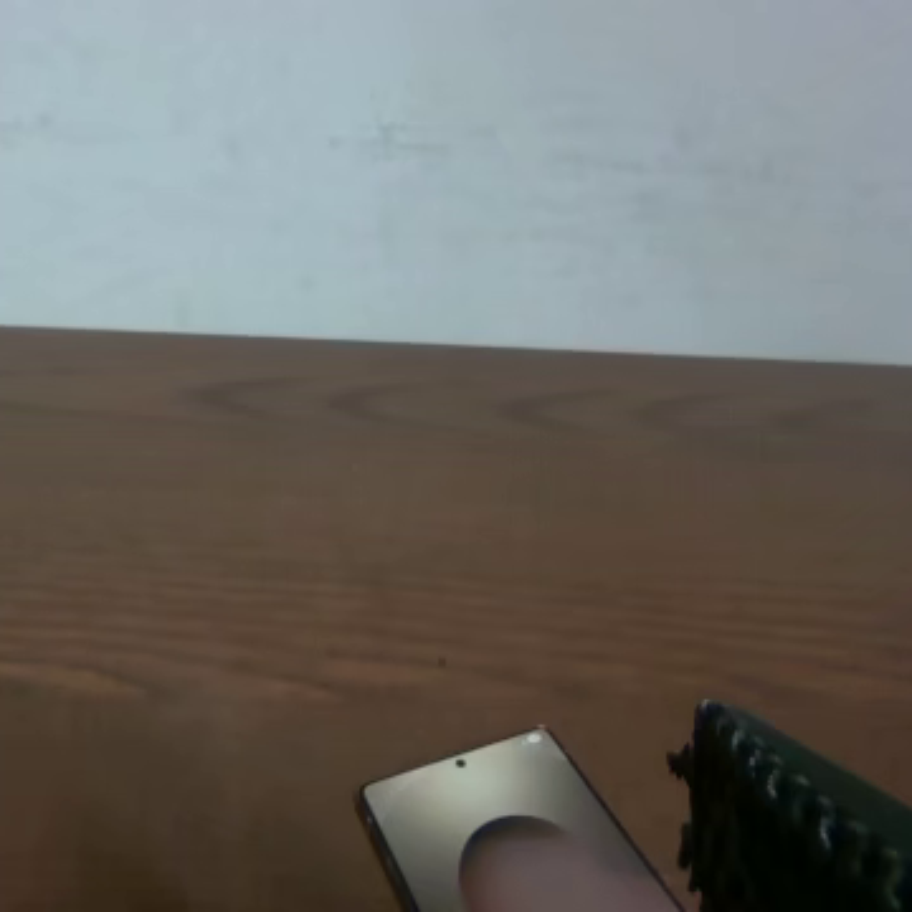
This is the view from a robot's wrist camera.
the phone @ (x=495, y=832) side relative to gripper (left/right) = right
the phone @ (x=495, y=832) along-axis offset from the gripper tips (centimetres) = 11.4
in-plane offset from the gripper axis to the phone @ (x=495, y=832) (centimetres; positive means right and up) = (5.2, -15.4)
